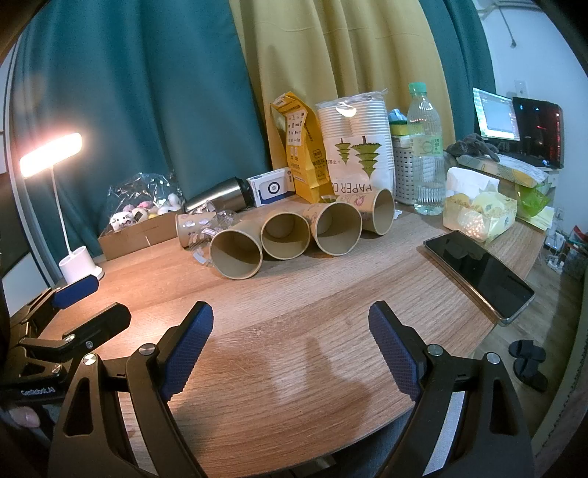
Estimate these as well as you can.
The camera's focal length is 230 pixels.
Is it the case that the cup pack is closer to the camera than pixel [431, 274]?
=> no
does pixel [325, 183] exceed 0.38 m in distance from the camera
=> yes
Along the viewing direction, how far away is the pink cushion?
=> pink cushion not visible
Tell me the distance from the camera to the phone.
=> approximately 0.192 m
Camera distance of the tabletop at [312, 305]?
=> approximately 0.237 m
